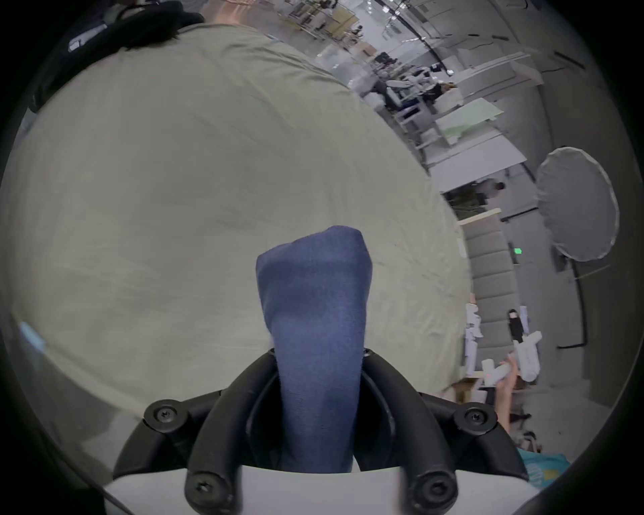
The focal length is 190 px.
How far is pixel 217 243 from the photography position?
208mm

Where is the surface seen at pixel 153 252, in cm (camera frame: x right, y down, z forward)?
(-18.5, -0.6, 15.5)

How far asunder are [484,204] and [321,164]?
4.60 m

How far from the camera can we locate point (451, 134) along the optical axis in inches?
103.07

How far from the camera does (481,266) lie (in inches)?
41.46

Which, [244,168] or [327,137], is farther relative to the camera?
[327,137]

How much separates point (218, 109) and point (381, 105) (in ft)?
10.32

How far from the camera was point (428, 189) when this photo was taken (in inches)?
35.35

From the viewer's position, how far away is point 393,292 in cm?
41.4

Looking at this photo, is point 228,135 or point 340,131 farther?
point 340,131

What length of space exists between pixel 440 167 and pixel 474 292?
9.622ft

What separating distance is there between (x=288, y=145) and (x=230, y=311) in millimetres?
306

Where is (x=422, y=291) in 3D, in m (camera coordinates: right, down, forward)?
(0.303, 0.100, 0.522)

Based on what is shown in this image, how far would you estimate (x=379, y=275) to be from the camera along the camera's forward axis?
0.39 metres

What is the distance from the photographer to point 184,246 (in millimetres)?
181

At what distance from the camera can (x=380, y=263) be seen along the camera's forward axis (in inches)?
16.00

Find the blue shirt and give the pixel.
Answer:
[313,313]

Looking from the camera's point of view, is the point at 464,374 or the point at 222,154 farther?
the point at 464,374
